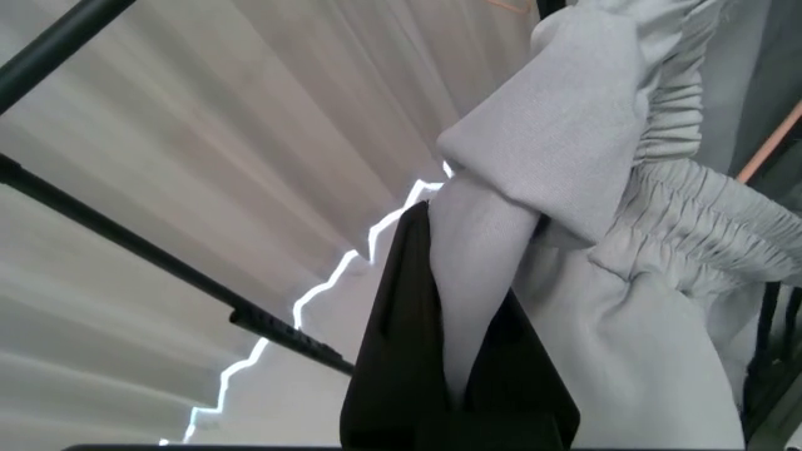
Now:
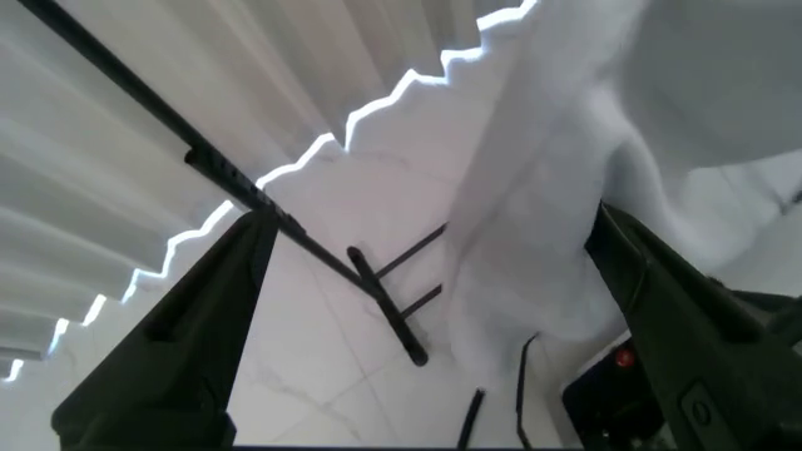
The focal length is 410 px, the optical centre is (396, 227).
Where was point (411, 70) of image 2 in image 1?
[419, 180]
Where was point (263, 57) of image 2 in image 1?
[287, 198]
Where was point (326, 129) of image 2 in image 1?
[350, 247]
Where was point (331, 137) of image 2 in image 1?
[355, 253]
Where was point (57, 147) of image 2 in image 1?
[122, 309]
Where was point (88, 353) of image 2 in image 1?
out of view
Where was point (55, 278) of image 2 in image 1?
[122, 429]
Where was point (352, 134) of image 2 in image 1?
[375, 247]
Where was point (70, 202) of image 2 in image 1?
[134, 354]
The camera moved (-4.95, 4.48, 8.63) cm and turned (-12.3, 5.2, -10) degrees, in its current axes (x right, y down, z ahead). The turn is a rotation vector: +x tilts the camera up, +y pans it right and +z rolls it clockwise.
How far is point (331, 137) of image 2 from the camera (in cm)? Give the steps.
Same point in image 1: (355, 253)
Lens distortion: small
With the camera's turn undone = (355, 253) rotated by (12.3, -5.2, 10) degrees = (320, 154)
Disparity in y = 154 - 137 = 17 px
Pixels from centre = 154 - 227 = -73 px
Depth = (focal length * move down - pixels from centre * move ahead) / disparity = (410 * 4.48 - (-73) * 8.63) / 17 = (1836.8 - (-629.99)) / 17 = 2466.79 / 17 = 145.1 cm
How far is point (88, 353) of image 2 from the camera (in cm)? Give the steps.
Same point in image 1: out of view, so can't triangulate
Estimated depth ~ 139.0 cm
